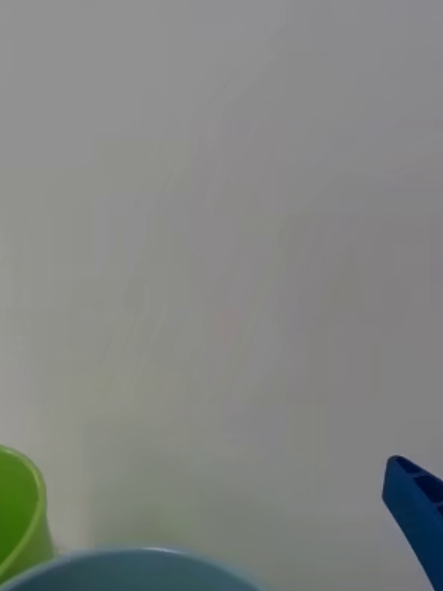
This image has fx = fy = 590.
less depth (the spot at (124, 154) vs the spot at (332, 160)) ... The spot at (332, 160)
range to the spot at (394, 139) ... 23cm
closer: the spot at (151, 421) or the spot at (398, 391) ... The spot at (398, 391)
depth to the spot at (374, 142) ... 23cm
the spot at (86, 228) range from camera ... 35cm
